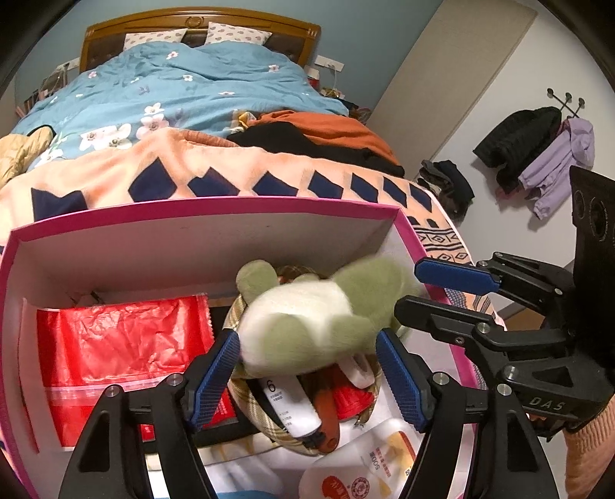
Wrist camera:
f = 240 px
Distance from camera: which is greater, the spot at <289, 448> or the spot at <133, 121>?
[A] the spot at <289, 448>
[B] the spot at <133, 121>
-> [B] the spot at <133, 121>
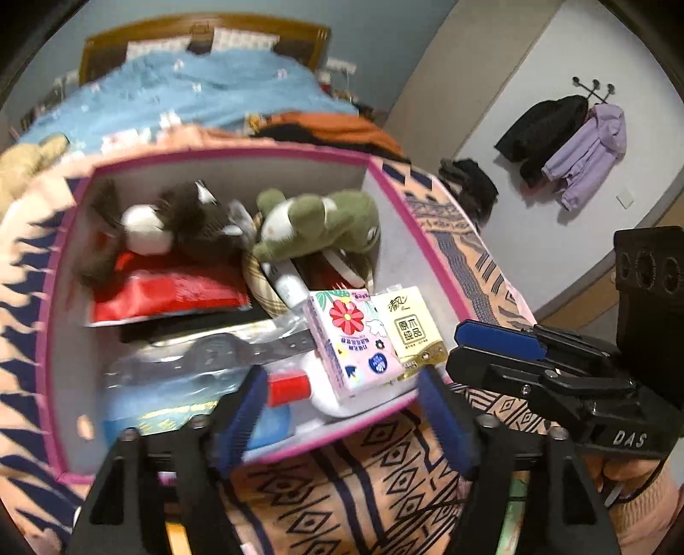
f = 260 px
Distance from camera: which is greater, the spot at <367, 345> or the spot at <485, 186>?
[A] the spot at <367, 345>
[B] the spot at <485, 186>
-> [B] the spot at <485, 186>
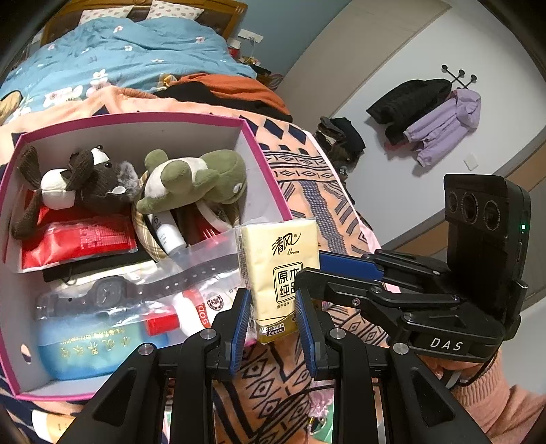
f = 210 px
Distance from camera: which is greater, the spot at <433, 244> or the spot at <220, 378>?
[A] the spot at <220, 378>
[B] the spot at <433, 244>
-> [B] the spot at <433, 244>
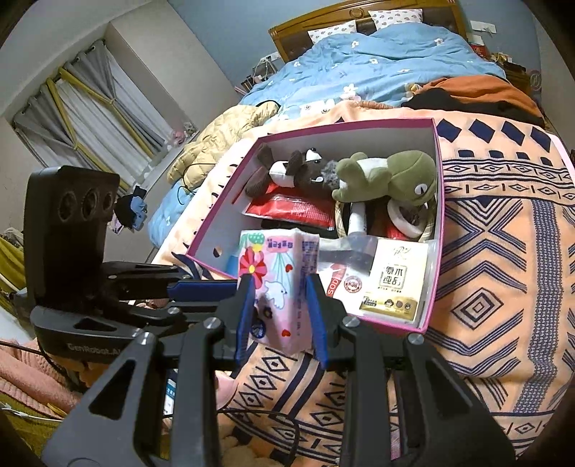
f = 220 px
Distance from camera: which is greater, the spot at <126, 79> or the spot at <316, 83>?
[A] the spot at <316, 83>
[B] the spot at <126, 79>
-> [B] the spot at <126, 79>
